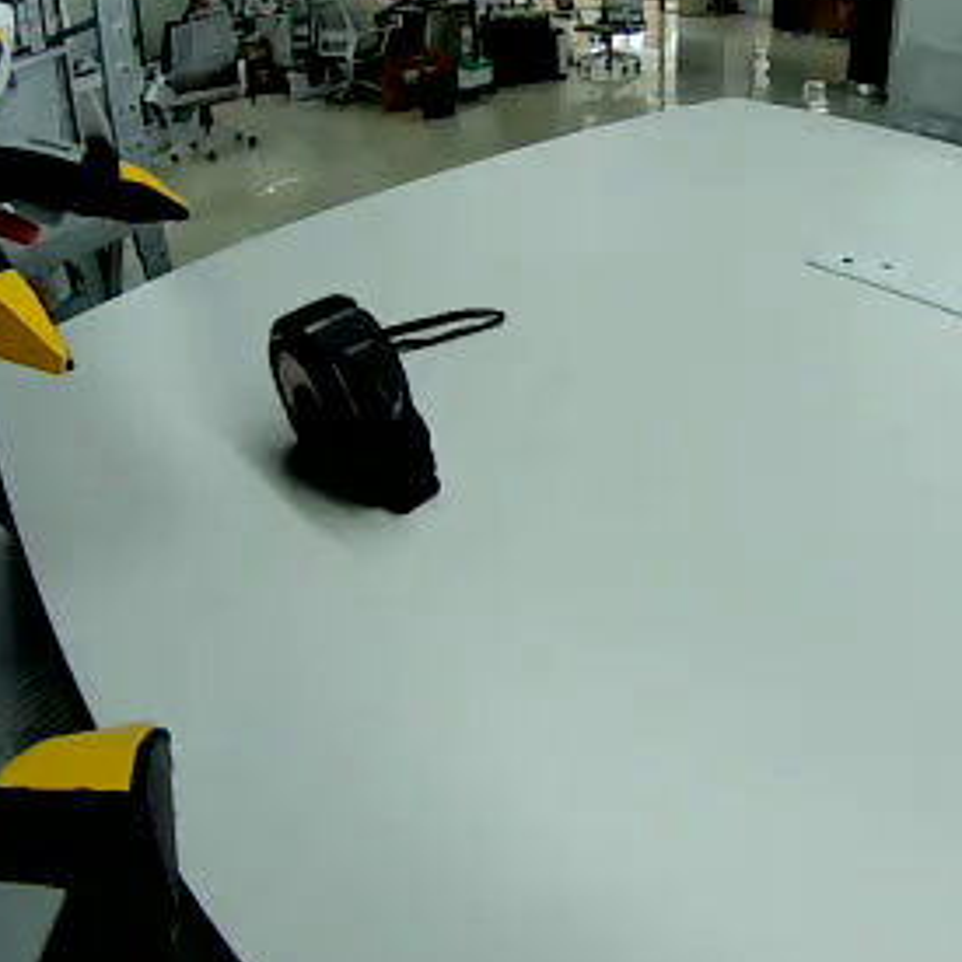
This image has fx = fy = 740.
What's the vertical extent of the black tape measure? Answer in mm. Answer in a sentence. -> In this pose, the height of the black tape measure is 82 millimetres.
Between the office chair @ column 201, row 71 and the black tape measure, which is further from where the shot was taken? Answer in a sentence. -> For the black tape measure versus the office chair @ column 201, row 71, the deeper object is the office chair.
